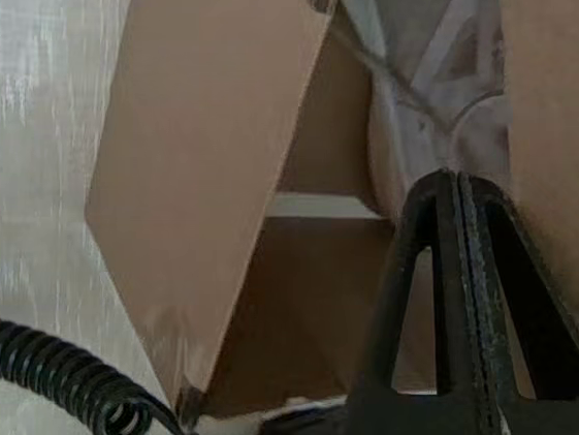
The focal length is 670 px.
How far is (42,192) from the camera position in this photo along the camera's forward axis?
0.308 meters

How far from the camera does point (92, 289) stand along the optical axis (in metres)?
0.344

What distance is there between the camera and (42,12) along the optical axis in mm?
269

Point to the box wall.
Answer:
[201, 101]

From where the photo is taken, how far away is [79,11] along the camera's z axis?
27.6 centimetres

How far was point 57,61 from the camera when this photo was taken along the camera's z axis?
28.1cm

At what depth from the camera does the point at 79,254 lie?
0.332 meters

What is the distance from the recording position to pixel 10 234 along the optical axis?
0.311 m

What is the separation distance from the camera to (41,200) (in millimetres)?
310
